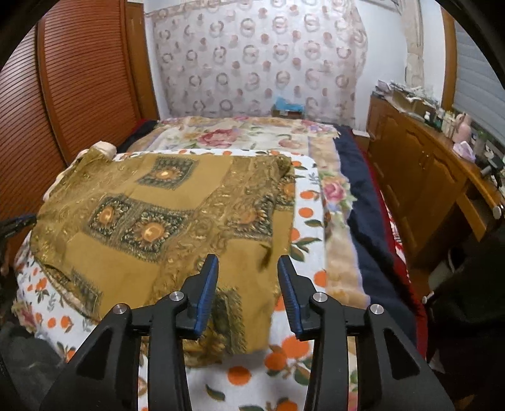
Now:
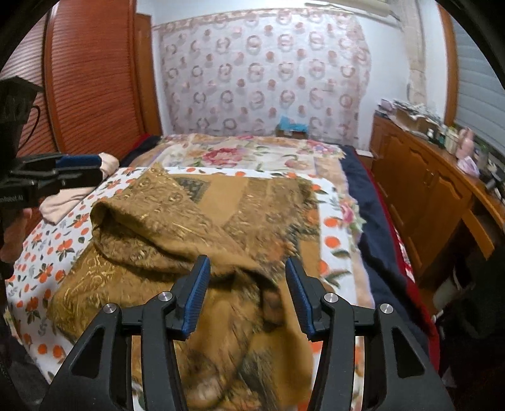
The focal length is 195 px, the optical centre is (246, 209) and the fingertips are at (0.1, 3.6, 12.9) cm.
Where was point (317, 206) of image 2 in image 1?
[295, 180]
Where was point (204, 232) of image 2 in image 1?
[188, 203]
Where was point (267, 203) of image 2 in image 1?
[247, 178]
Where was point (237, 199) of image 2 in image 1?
[222, 175]
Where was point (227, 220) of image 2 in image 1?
[210, 193]
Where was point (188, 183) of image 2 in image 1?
[179, 164]
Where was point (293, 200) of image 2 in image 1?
[270, 174]
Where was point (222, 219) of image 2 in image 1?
[206, 193]
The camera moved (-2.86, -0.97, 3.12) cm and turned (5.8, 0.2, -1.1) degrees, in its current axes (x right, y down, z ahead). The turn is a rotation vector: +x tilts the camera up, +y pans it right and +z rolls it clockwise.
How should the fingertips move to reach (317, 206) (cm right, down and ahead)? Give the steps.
Match in image 1: (295, 180)
Lens distortion: too large to triangulate
Depth: about 28.0 cm
Right of the camera: about 10.7 cm
Down from the camera: about -0.5 cm
Offset = (right, down, depth) - fingertips = (10.7, -0.5, 28.0) - (0.1, 3.6, 12.9) = (10.6, -4.1, 15.1) cm
Between the fingers? no
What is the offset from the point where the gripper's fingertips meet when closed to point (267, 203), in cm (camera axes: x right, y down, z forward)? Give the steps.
Match in image 1: (247, 178)
Lens distortion: small
Corrected for the turn = (247, 178) rotated by (-5.8, -0.2, 1.1) degrees = (247, 198)
Disparity in x = 247 - 267 = -20 px
Pixels from centre = 247 - 246 = 1 px
Depth = (focal length * move right - pixels from centre * move ahead) / disparity = (195 * (-2.86) - 1 * 3.12) / (-20) = (-557.7 - 3.12) / (-20) = -560.82 / (-20) = 28.0 cm
Right of the camera = (x - centre x) * depth / focal length = (267 - 246) * 28.0 / 195 = 3.0 cm
Down from the camera = (y - centre y) * depth / focal length = (203 - 209) * 28.0 / 195 = -0.9 cm
Offset = (right, down, depth) - fingertips = (3.0, -0.9, 28.0) - (0.1, 3.6, 12.9) = (2.9, -4.5, 15.1) cm
Between the fingers? no
